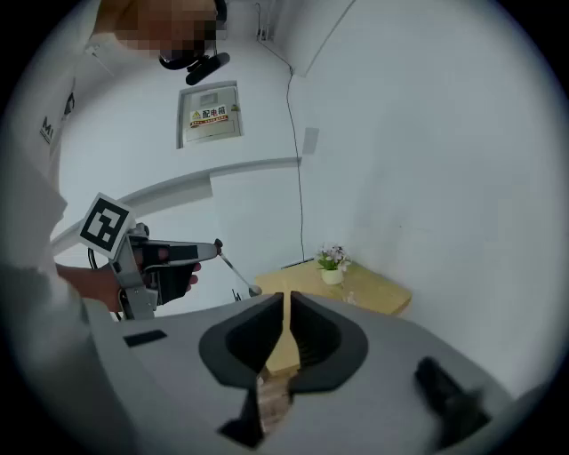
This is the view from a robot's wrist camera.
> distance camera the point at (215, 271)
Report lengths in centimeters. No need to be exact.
about 96 centimeters
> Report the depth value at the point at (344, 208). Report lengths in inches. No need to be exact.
about 30 inches
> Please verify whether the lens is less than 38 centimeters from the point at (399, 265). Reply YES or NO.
NO
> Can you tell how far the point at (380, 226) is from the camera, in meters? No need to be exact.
about 0.56 meters
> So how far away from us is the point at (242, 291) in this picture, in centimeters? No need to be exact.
about 102 centimeters
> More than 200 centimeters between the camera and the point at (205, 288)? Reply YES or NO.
NO
